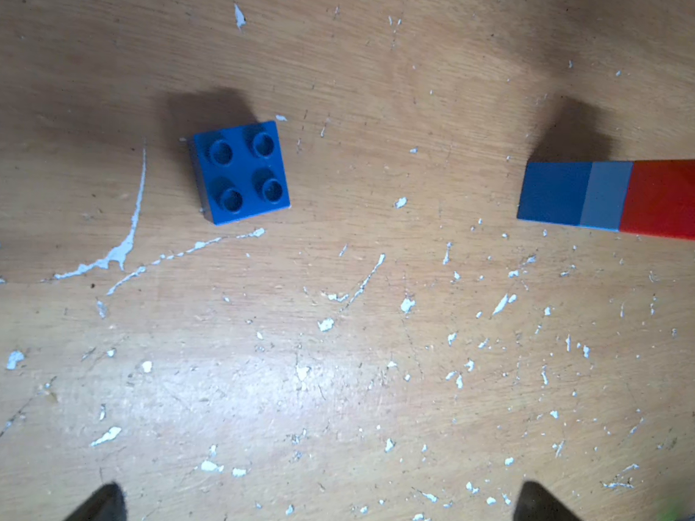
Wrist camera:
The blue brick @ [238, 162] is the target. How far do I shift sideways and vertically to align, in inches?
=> To aim the arm at the blue brick @ [238, 162], jog it 1.1in to the left and 2.1in up.
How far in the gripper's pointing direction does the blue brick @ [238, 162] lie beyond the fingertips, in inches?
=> The gripper's remaining advance to be level with the blue brick @ [238, 162] is 3.6in.
